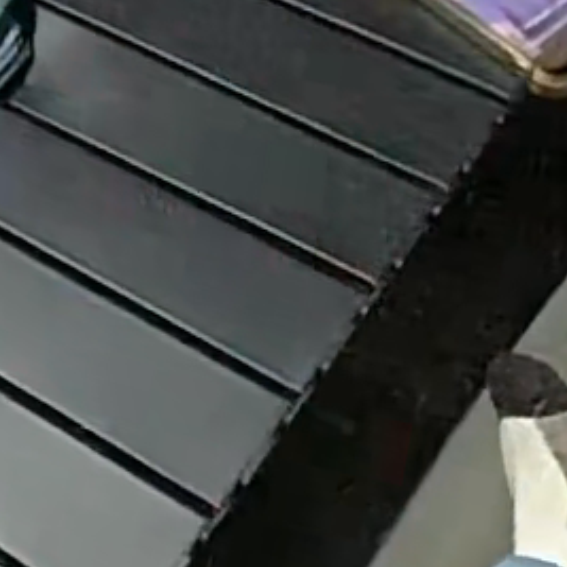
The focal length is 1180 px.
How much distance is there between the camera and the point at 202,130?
0.539m

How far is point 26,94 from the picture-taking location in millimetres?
554

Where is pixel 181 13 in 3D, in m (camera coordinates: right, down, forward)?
(-0.049, -0.129, 0.574)

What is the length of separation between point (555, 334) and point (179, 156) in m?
0.189

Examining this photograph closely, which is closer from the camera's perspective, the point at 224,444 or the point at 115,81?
the point at 224,444

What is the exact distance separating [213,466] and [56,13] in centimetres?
24.9

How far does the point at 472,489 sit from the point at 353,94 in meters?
0.186

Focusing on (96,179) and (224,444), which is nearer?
(224,444)

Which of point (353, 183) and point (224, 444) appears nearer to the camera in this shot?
point (224, 444)

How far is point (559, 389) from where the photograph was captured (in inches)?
18.71

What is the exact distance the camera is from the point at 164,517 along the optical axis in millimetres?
445

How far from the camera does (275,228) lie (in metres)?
0.511

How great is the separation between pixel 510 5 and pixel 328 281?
164 millimetres

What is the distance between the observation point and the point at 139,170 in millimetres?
532

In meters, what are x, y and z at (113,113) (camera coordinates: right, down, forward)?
(-0.078, -0.078, 0.546)

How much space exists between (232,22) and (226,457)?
8.73 inches

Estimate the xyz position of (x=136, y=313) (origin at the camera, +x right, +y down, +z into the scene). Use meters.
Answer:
(-0.061, 0.012, 0.490)

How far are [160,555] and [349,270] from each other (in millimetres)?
145

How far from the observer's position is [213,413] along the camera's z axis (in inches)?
18.42

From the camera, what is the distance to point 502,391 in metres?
0.476

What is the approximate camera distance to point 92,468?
0.453 m
